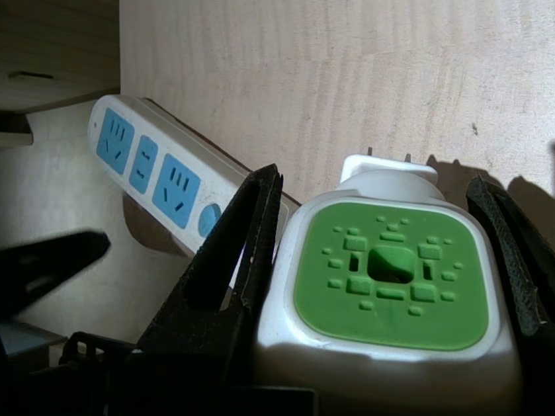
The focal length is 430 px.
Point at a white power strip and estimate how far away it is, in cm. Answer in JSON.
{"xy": [181, 178], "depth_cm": 25.6}
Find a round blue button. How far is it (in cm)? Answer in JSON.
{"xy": [208, 209], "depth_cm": 24.3}
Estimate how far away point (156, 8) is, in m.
0.30
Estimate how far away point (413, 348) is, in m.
0.07
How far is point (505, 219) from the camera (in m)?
0.10
